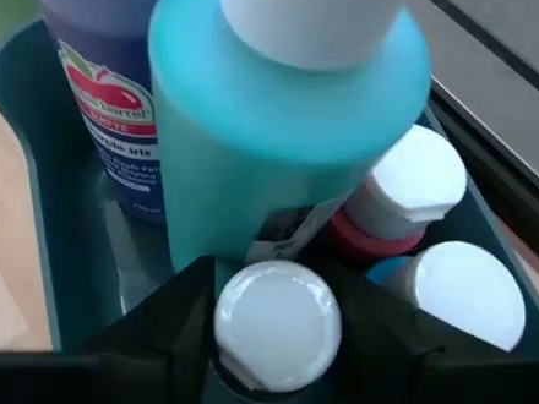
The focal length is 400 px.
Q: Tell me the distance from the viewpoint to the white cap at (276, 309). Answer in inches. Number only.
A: 3.3
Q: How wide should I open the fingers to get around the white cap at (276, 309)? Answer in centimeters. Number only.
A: 2.6
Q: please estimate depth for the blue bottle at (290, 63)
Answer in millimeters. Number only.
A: 57
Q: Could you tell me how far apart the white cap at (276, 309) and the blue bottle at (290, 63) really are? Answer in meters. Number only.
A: 0.050
